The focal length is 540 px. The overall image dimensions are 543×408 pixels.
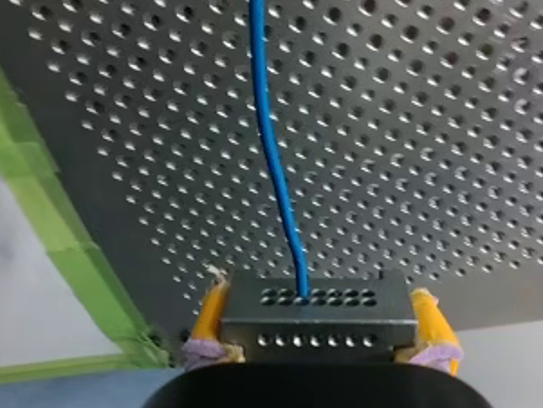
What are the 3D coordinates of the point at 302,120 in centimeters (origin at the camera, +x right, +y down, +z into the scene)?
(2.0, -5.3, 34.7)

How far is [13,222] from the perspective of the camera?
1.393ft

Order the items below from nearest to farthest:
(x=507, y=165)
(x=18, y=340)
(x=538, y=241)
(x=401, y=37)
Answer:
(x=401, y=37) → (x=507, y=165) → (x=538, y=241) → (x=18, y=340)

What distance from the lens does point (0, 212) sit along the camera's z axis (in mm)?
420

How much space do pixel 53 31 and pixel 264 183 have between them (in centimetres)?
15.5

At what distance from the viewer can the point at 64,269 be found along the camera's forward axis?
17.63 inches

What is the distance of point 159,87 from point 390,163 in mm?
155

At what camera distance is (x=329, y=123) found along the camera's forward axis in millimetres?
347

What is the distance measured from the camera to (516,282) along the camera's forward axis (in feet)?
1.34

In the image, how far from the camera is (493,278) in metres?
0.41

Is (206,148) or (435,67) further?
(206,148)

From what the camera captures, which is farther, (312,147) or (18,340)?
(18,340)

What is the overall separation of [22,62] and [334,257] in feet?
0.80

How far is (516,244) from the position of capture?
0.39m

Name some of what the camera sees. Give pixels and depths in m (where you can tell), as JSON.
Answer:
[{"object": "small grey perforated-metal connector", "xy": [314, 340]}, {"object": "perforated steel table", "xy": [513, 129], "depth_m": 0.335}]

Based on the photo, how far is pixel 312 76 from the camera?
0.33 meters

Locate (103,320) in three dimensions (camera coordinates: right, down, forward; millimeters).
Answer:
(-145, 101, 481)

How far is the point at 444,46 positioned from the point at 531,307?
235 mm
